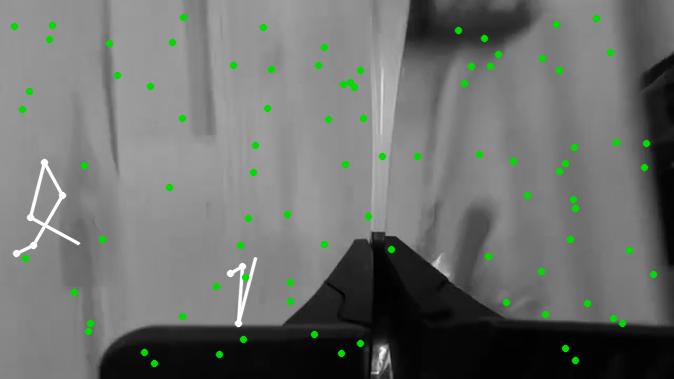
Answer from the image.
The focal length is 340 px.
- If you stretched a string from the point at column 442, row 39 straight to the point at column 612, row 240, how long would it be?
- approx. 19.3 cm
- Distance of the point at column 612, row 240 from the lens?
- approx. 24.8 cm
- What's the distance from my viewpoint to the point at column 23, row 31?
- approx. 14.6 cm
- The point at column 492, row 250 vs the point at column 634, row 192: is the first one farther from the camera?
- no
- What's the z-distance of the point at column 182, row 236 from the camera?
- approx. 16.0 cm
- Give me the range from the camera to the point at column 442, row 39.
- approx. 20.6 cm
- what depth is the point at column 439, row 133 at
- approx. 20.3 cm
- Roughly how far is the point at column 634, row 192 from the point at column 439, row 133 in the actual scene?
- approx. 18.0 cm
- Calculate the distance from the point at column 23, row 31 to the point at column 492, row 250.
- approx. 26.4 cm
